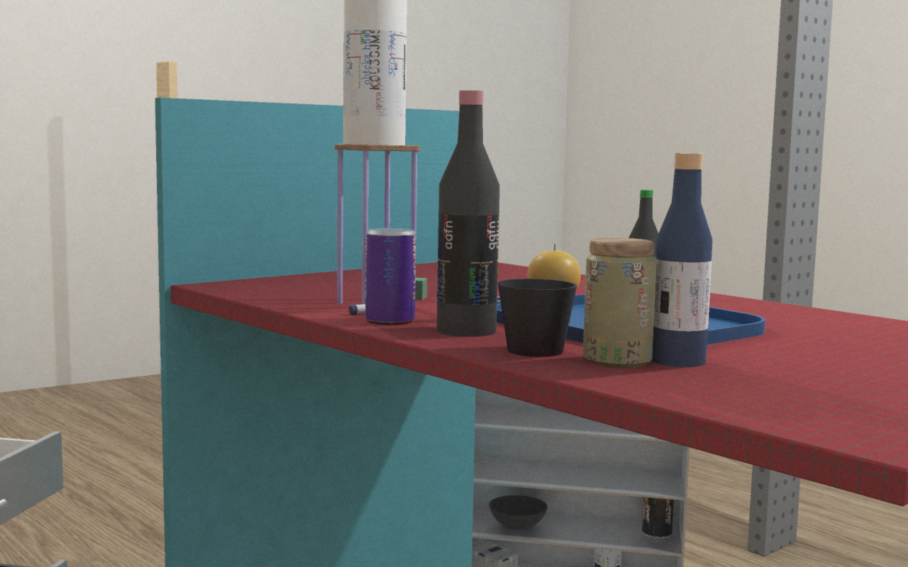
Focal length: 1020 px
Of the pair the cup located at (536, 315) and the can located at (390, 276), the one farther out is the can.
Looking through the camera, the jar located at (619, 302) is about 1.09 meters away.
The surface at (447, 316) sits 1.27 meters from the camera.
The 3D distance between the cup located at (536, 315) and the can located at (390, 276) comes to 0.26 meters.
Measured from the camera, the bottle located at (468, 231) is 1.25 meters away.
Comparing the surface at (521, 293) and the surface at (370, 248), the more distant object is the surface at (370, 248).
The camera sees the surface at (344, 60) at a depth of 1.43 meters.
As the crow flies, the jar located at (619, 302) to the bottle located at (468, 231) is 0.24 meters.
